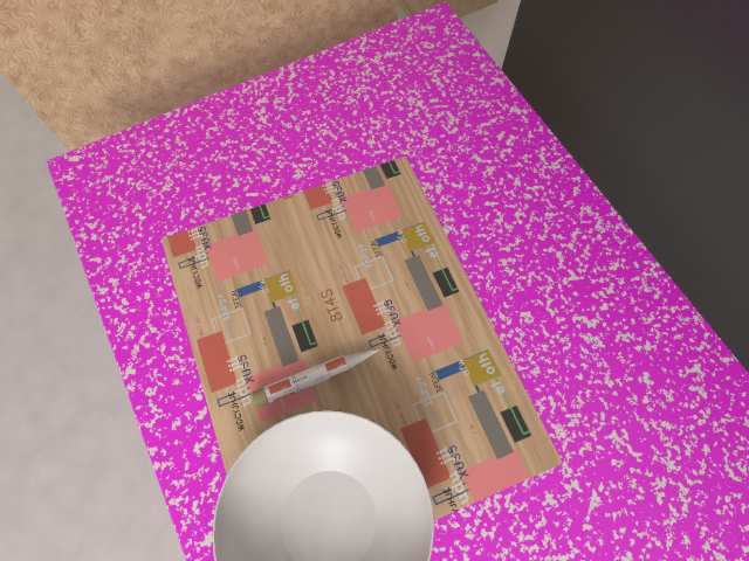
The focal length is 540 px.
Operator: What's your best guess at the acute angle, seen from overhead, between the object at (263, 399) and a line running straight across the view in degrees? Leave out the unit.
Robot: 22
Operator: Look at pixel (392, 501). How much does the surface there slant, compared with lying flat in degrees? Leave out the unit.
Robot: 28
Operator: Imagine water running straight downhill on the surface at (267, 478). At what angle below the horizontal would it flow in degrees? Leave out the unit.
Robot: 32
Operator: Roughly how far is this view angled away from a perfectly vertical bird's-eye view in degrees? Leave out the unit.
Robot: 23
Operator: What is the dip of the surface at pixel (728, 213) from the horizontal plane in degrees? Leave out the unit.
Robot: 90
